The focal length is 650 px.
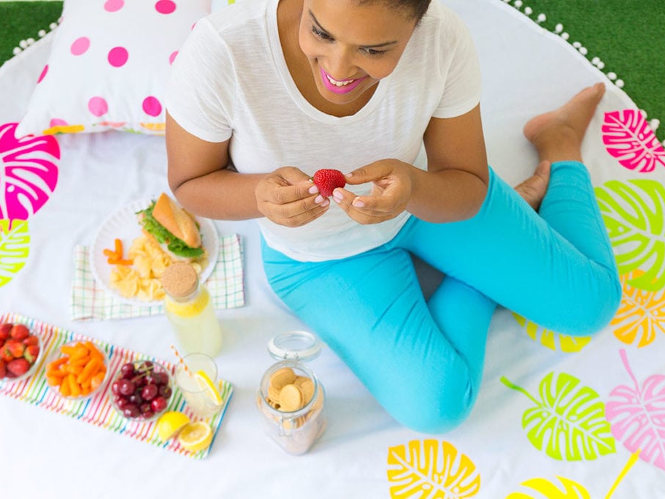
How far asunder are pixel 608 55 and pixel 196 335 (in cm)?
130

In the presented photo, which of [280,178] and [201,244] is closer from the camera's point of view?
[280,178]

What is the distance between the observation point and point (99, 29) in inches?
56.6

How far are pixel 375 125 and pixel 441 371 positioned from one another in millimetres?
462

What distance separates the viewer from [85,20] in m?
1.46

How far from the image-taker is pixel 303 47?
797 mm

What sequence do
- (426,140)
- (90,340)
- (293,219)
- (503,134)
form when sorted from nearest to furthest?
1. (293,219)
2. (426,140)
3. (90,340)
4. (503,134)

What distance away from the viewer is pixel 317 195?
84 centimetres

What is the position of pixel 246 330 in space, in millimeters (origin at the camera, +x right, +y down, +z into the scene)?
(-177, 167, 1339)

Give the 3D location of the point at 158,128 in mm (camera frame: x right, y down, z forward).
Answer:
(-389, -271, 1451)

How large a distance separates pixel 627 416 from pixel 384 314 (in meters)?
0.52

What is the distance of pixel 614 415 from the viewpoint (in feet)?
4.14

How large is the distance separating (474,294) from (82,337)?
0.79 meters

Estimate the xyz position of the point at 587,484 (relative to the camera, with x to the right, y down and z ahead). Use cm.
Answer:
(47, 43, 120)

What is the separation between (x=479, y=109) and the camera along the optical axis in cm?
106

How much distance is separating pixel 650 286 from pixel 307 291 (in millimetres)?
743

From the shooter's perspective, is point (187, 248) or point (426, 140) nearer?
point (426, 140)

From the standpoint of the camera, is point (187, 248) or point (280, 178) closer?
point (280, 178)

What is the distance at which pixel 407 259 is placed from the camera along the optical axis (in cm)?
128

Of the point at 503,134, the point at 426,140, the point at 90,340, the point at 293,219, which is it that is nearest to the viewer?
the point at 293,219

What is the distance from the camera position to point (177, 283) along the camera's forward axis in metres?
1.10

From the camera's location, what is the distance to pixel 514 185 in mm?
1534

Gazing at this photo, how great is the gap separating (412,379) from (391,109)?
484mm
